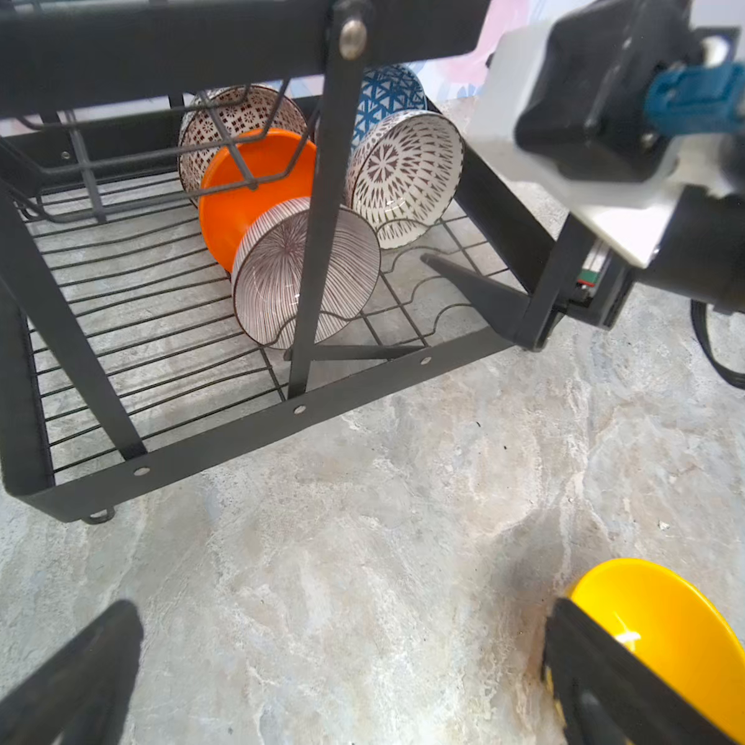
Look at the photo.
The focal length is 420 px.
As seen in the frame, on which horizontal side of the fingertips is the rack seen at (136, 389)? -> left
left or right: which way does the yellow bowl seen at (657, 614) go to reach the orange bowl seen at (231, 210)? -> left
If the robot picked up the yellow bowl seen at (657, 614), which way would it have to carry it in the image to reach the rack seen at (136, 389), down or up? -> up
